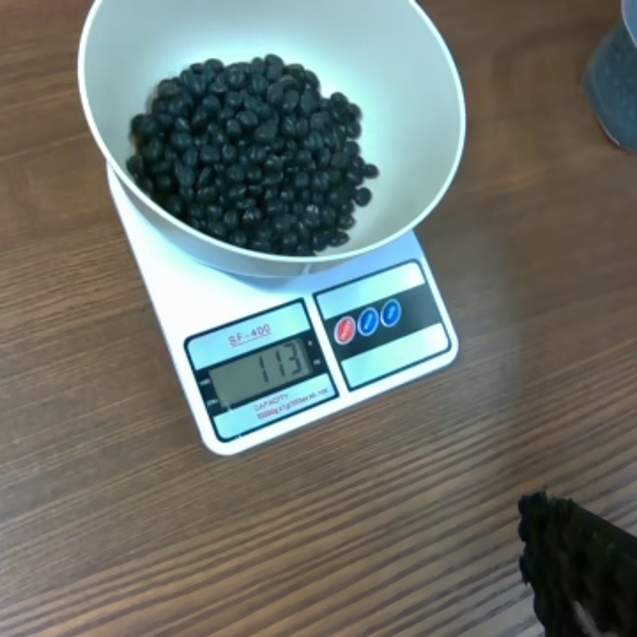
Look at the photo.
Where does the grey display located at (276, 365) sit laterally compared with the fingertips? Use a full sentence.
The horizontal offset in the image from the tool tip to the grey display located at (276, 365) is 0.4 cm right.
Where does the white bowl located at (367, 43) sit laterally compared with the fingertips? Use a full sentence.
The horizontal offset in the image from the tool tip to the white bowl located at (367, 43) is 5.1 cm right.
In this wrist-cam shot, should you move up or down to point straight at the white bowl located at (367, 43)? Use a full sentence.
To point straight at the white bowl located at (367, 43), the robot's hand shifts in its camera picture up.
In gripper-forward terms, how far away is the white bowl located at (367, 43) from the tips? Use a full sentence.
Depth-wise, along the approach, the white bowl located at (367, 43) lies in front of the fingers by 25.8 cm.
In the direction the gripper is pointing, how far off is the grey display located at (276, 365)? Use a full sentence.
Along the tool axis, the grey display located at (276, 365) sits beyond the tool tip by 18.4 cm.
